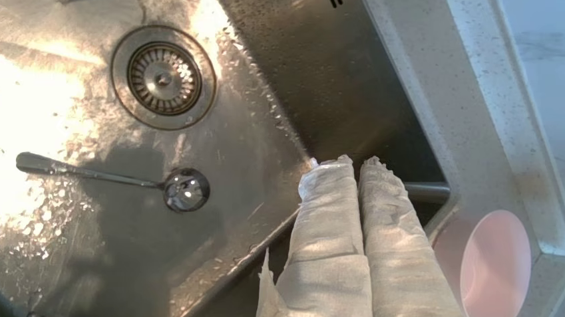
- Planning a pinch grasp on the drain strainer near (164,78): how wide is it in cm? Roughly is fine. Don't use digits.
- Twelve centimetres
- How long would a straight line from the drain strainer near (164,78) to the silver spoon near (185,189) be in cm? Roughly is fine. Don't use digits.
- Thirteen centimetres
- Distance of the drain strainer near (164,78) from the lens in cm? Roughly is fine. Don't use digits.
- Fifty centimetres
